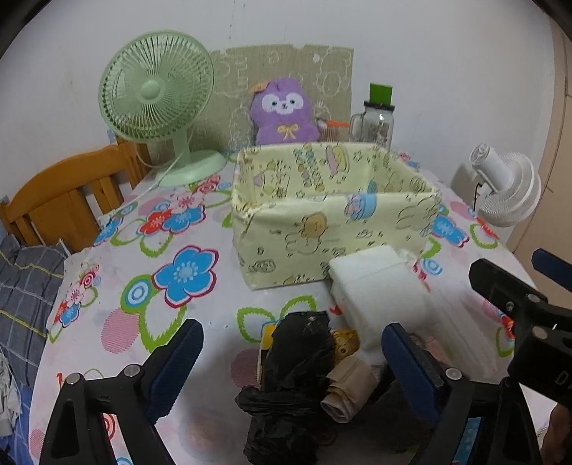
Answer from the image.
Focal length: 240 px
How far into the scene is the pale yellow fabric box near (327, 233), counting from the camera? The pale yellow fabric box near (327, 233) sits about 19.1 cm away.
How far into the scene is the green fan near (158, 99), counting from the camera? The green fan near (158, 99) sits about 30.6 cm away.
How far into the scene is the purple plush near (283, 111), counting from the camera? The purple plush near (283, 111) sits about 45.9 cm away.
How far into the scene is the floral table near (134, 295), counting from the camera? The floral table near (134, 295) sits about 23.0 cm away.
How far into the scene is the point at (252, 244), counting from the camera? The point at (252, 244) sits about 18.6 cm away.
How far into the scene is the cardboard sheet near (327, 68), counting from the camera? The cardboard sheet near (327, 68) sits about 48.9 cm away.
